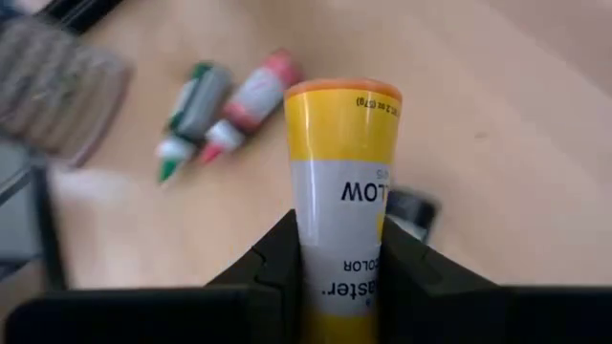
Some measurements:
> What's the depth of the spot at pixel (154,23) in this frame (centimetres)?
Estimated at 39.0 centimetres.
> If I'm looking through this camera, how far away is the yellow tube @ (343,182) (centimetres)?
Looks like 7.4 centimetres.
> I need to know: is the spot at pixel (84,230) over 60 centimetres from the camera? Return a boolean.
False
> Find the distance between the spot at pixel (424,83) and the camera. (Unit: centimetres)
It's about 25.4 centimetres away.
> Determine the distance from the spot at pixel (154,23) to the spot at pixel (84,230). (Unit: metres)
About 0.263 metres apart.
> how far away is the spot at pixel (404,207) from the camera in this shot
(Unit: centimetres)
Its depth is about 20.1 centimetres.
